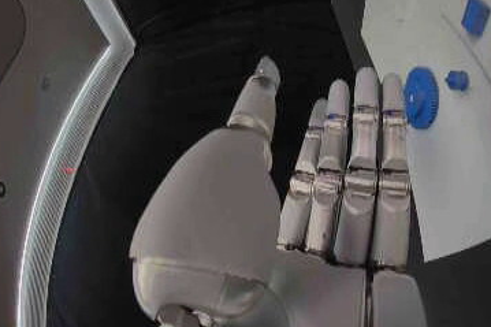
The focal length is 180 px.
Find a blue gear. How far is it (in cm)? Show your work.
Location: (420, 99)
Edge pixels: (421, 67), (421, 129)
Apparent span = 129 - 67 = 62 px
Actual span ≈ 5.8 cm
Distance from the camera = focal length × actual span / apparent span = 180 × 5.8 / 62 = 16.8 cm
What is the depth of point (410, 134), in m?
0.206
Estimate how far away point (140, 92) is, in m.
1.231
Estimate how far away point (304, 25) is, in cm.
113.1
